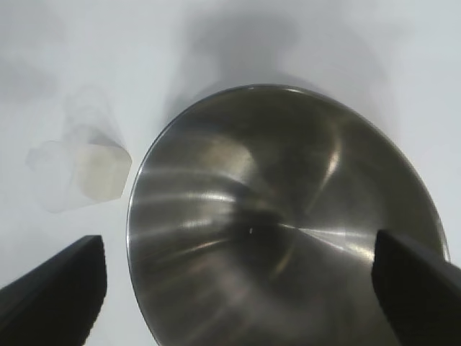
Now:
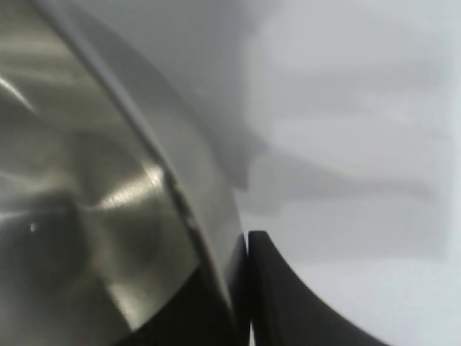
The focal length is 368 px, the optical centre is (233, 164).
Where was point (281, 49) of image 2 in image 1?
[420, 162]
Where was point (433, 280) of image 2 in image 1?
out of view
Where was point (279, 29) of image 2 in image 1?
[422, 152]
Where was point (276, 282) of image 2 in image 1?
on the gripper
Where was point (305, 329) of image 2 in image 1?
on the gripper
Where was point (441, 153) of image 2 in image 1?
out of view
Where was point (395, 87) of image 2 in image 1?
out of view
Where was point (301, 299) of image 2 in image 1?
on the gripper
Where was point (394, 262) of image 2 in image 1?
out of view
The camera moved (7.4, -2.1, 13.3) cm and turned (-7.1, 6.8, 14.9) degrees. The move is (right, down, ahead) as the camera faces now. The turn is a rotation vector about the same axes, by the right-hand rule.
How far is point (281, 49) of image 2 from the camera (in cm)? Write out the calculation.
Match in image 1: (420, 162)
Lens distortion: small
With the camera's turn undone = (420, 162) rotated by (7.1, -6.8, -14.9) degrees = (359, 77)
Parallax in x = 359 − 281 = 78 px
Pixels from centre = 359 − 233 = 126 px
Depth = (focal length × move right − pixels from centre × move ahead) / parallax = (368 × 7.4 − 126 × 13.3) / 78 = (2723.2 − 1675.8) / 78 = 1047.4 / 78 = 13.4 cm
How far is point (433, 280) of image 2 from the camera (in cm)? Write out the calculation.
Match in image 1: out of view, so can't triangulate
Depth by eye ≈ 13.7 cm
